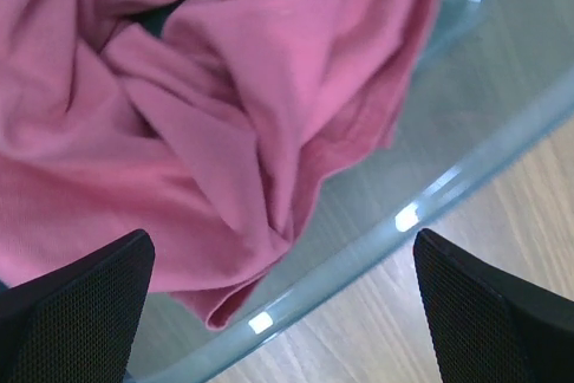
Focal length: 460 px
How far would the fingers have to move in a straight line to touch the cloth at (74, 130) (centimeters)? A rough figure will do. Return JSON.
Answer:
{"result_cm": 9}
